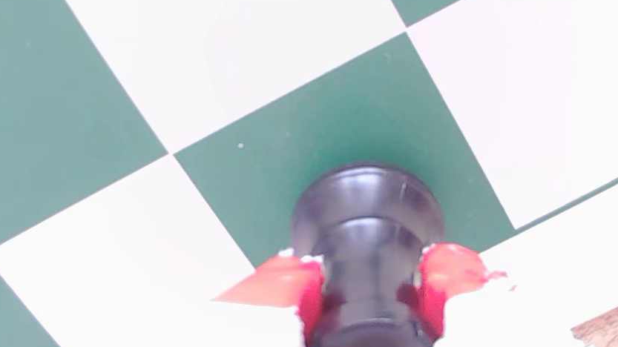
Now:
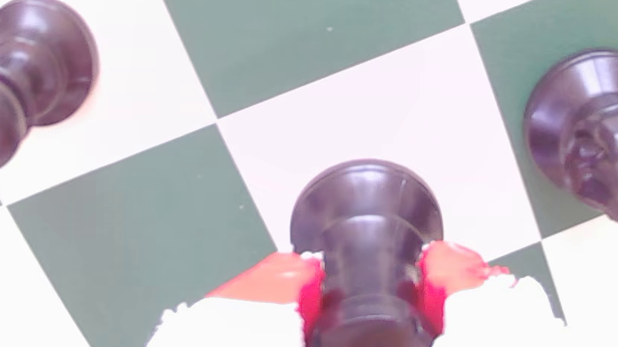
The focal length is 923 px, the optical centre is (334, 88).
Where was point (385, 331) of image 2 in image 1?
moved
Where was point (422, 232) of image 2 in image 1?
on the gripper
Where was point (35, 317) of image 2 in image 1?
out of view
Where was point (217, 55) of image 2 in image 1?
out of view
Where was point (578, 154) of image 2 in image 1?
out of view
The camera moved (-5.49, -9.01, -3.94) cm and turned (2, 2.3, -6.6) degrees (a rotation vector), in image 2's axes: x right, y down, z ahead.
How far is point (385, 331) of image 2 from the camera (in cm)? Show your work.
Match in image 1: it moved, so can't triangulate
Depth by eye ≈ 9.7 cm
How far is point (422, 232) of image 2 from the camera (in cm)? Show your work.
Match in image 1: it moves with the camera, so can't triangulate
Depth by eye ≈ 11.9 cm
